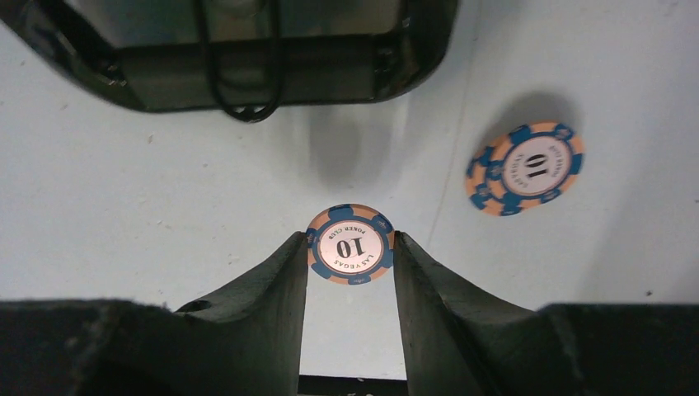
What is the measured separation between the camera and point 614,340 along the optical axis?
32mm

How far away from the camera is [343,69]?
120mm

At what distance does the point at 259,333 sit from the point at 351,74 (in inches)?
3.51

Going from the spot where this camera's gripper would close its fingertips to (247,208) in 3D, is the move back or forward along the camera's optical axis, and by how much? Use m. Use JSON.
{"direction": "forward", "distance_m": 0.023}

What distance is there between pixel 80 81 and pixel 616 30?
198 millimetres

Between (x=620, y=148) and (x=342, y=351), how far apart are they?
0.18 meters

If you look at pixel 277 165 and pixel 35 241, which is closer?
pixel 277 165

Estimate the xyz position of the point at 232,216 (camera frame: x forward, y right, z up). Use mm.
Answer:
(175, -59, -8)

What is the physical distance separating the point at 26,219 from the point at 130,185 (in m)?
0.06

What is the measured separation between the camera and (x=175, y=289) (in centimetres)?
19.8

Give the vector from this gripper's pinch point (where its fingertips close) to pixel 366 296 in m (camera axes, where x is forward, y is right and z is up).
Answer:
(0.051, 0.008, -0.038)

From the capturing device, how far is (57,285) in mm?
197

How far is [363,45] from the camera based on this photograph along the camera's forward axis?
118 mm

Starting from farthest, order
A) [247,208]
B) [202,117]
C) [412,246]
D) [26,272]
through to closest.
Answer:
[26,272] → [247,208] → [202,117] → [412,246]

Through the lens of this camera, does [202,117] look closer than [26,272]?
Yes

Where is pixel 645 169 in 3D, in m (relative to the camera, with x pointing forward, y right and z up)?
(0.162, 0.135, 0.014)

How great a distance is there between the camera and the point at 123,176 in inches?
6.48

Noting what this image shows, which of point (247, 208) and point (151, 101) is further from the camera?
point (247, 208)

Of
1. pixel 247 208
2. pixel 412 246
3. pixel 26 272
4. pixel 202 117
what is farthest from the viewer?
pixel 26 272

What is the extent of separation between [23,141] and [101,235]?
0.175 feet

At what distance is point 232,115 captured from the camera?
0.12 m

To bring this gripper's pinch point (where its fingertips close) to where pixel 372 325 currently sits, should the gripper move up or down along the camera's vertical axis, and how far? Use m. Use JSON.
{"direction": "down", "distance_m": 0.058}

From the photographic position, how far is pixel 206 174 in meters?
0.16

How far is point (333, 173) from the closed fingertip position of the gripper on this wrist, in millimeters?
33

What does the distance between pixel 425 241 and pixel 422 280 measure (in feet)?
0.30

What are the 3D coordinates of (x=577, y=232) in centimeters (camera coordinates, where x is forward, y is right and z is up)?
(17.8, 11.4, -1.7)

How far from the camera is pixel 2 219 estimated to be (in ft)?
0.58
